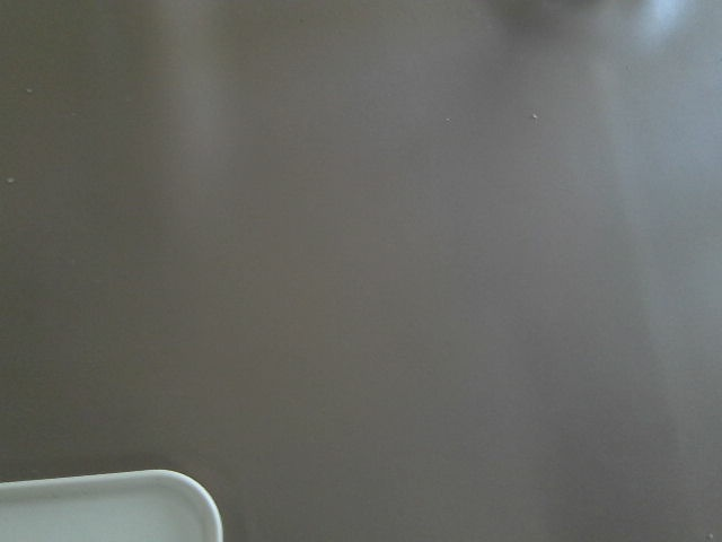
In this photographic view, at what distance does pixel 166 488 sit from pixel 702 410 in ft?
1.18

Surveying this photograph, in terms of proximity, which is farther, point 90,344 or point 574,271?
point 574,271

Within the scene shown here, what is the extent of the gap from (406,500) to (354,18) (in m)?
0.33

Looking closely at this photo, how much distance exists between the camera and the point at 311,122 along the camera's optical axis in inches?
13.96

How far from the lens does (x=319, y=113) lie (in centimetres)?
35.7

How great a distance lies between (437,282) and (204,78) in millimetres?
203

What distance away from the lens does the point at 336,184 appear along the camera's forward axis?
1.141 ft

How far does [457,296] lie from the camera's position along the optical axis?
34.9cm

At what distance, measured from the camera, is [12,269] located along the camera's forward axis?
0.948ft

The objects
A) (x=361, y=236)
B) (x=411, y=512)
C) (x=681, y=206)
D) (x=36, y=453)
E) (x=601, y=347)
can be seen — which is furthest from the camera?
(x=681, y=206)

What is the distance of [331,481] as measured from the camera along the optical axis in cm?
30.3

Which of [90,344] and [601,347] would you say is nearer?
[90,344]

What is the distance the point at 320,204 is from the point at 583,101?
9.25 inches

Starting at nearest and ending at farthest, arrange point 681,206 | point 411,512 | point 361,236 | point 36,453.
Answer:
point 36,453, point 411,512, point 361,236, point 681,206

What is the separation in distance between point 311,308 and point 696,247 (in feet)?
1.01

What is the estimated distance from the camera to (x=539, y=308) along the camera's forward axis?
0.36 metres

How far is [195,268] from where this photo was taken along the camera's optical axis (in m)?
0.31

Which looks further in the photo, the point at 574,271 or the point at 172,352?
the point at 574,271

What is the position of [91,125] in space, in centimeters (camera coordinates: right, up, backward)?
(-16.4, 9.0, -31.8)

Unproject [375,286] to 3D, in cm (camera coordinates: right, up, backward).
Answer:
(0.9, -0.8, -33.7)

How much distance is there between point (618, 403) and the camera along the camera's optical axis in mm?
359

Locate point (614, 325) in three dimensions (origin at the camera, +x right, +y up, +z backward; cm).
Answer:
(18.0, -3.7, -37.3)

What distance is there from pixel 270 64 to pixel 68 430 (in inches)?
10.10
